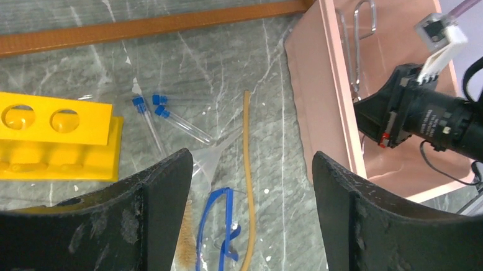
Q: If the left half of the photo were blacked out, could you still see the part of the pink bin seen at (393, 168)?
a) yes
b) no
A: a) yes
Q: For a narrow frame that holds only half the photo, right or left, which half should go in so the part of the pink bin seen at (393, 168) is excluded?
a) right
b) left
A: b) left
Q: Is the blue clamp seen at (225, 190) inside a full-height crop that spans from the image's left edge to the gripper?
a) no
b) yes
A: b) yes
